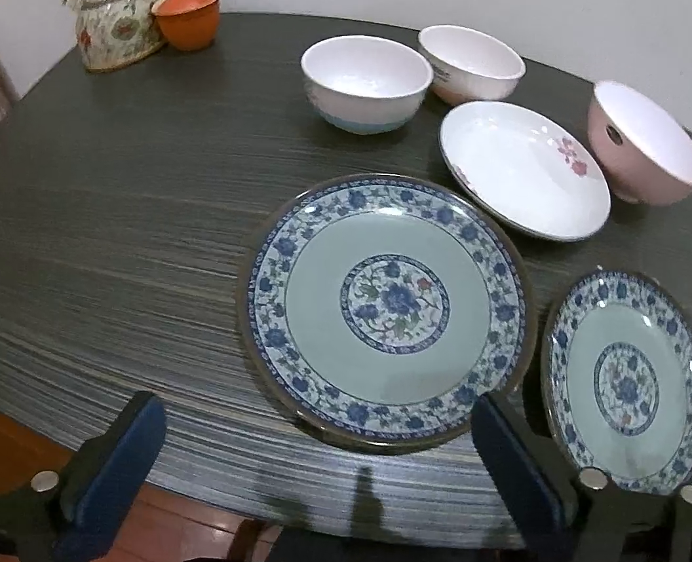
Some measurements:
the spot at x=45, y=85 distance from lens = 394 mm
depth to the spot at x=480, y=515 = 200 mm
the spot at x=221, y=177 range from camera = 314 mm
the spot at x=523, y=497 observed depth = 78 mm
